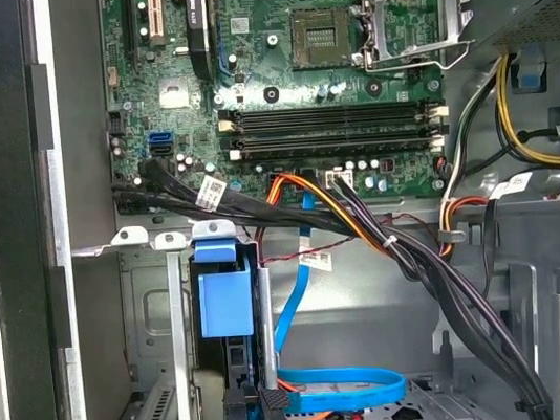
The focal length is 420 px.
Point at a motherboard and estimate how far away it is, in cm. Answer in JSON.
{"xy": [236, 87], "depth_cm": 30.4}
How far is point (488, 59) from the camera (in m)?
0.294
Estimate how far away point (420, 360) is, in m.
0.331
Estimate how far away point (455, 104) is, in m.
0.311
